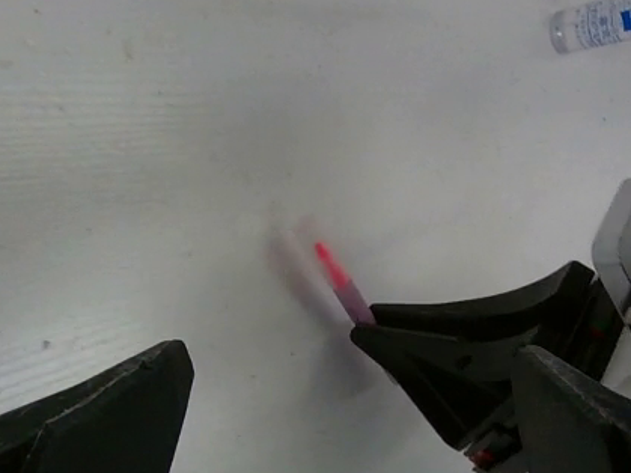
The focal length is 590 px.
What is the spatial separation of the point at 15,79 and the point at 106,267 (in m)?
0.074

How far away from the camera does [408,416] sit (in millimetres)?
357

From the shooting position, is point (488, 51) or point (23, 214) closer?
point (23, 214)

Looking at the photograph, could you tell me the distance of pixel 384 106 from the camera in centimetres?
33.7

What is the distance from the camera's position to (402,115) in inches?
13.63

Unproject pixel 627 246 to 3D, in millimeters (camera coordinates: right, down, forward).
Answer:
(92, 3, 166)

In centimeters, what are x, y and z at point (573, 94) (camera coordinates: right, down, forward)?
(20.8, -11.5, 47.0)

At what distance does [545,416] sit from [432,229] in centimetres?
25.7

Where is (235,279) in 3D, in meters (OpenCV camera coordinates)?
(-0.036, 0.020, 0.278)

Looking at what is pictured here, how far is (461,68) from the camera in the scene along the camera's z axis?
14.92 inches

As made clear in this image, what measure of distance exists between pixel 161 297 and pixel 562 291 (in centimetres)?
16.5

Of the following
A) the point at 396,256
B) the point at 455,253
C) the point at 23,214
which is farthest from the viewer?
the point at 455,253

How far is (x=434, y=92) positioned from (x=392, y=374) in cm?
17.5

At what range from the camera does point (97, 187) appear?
24.0 centimetres

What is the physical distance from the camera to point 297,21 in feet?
0.979

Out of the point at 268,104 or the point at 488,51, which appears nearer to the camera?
the point at 268,104

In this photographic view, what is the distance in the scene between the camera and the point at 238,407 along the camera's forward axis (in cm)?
28.0

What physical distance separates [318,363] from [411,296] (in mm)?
79

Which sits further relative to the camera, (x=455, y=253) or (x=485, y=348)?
(x=455, y=253)

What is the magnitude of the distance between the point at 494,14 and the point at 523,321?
0.811 ft

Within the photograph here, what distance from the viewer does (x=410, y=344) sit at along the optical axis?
26.8 centimetres

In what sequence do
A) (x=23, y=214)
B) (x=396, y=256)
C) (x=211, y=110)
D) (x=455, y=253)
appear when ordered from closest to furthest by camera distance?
(x=23, y=214) → (x=211, y=110) → (x=396, y=256) → (x=455, y=253)

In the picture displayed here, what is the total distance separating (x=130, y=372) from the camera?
0.122 metres
